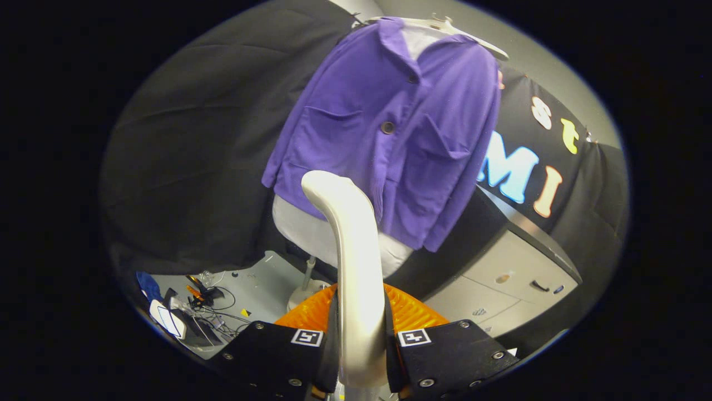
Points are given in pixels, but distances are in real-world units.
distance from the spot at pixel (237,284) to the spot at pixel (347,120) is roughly 1532 millimetres
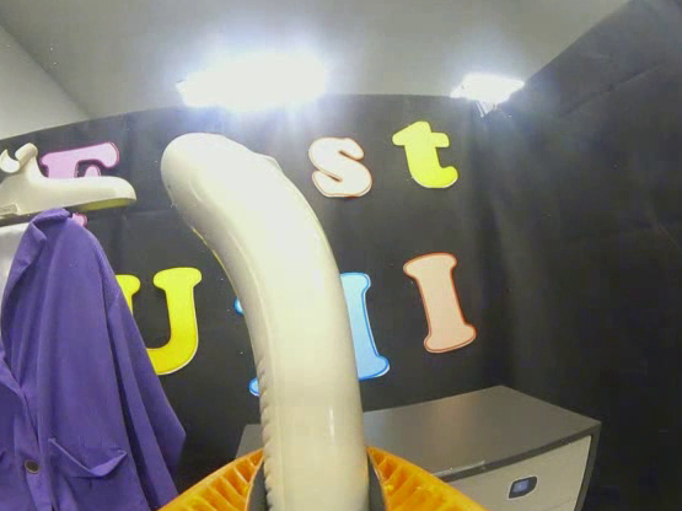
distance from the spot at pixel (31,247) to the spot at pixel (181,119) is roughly 863 millimetres
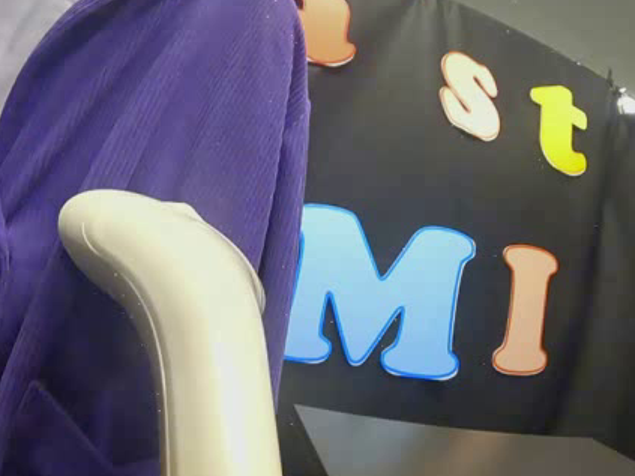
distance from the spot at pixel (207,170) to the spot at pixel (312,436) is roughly 324 millimetres
